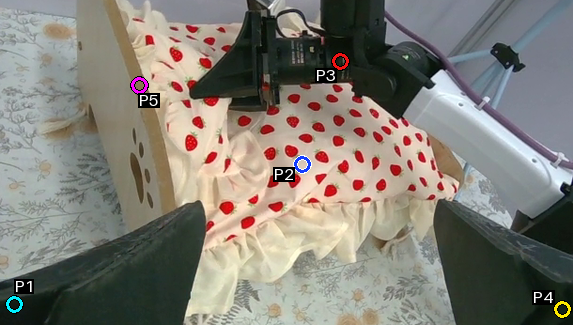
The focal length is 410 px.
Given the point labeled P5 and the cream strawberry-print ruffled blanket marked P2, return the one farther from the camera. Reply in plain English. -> The cream strawberry-print ruffled blanket marked P2 sits farther back.
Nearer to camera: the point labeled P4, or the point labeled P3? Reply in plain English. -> The closer one is the point labeled P4.
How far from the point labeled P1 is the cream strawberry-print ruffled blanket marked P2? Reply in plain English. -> ~43.1cm
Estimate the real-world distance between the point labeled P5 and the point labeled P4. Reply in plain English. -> About 36.1cm, straight-line.
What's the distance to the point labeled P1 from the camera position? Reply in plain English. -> Somewhere near 6.3cm.
